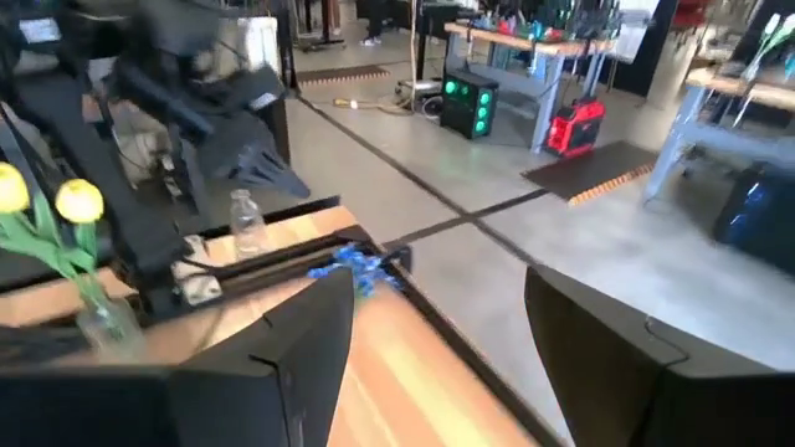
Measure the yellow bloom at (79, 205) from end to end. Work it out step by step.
Real span ≈ 4.5 cm
Endpoints: (79, 179), (79, 222)
Apparent span = 222 - 179 = 43 px
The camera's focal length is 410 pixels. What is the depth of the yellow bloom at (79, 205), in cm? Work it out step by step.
Distance from the camera = focal length · real span / apparent span = 410 · 4.5 / 43 = 42.9 cm
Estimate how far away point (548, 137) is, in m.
3.426
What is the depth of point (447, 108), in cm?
380.2
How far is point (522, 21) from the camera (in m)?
3.336
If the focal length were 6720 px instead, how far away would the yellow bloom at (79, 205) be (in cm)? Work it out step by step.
Distance from the camera = focal length · real span / apparent span = 6720 · 4.5 / 43 = 703.3 cm
